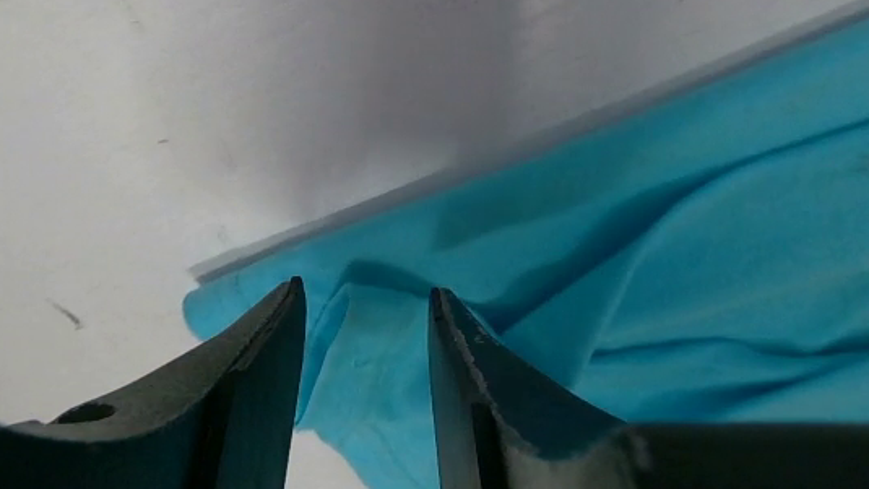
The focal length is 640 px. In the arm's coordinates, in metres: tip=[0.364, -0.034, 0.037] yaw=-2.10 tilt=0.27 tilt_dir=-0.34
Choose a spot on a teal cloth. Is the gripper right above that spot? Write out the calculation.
Teal cloth: at (702, 260)
Going straight down, the gripper lands at: (373, 245)
Error right in the picture ≈ 0.085 m
Error up in the picture ≈ 0.000 m
Picture right, in the arm's axes = (cos(yaw), sin(yaw)) = (cos(-2.10), sin(-2.10)) = (-0.505, -0.863)
Picture up, in the arm's axes = (-sin(yaw), cos(yaw)) = (0.863, -0.505)
Move = error right × picture right + error up × picture up = 0.085 × (-0.505, -0.863) + 0.000 × (0.863, -0.505) = (-0.043, -0.073) m
New position = tip + move = (0.364, -0.034) + (-0.043, -0.073) = (0.321, -0.107) m
Distance to move = √((-0.043)² + (-0.073)²) = 0.085 m
Lined up (within 0.02 m)? 0.085 ≥ 0.02, so no
